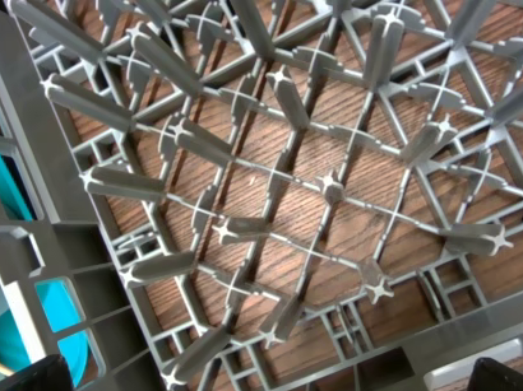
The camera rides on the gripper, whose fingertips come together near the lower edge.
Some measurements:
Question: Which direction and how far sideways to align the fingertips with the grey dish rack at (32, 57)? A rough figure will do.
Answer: 0.17m to the left

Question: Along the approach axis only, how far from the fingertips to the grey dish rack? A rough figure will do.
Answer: 0.25m

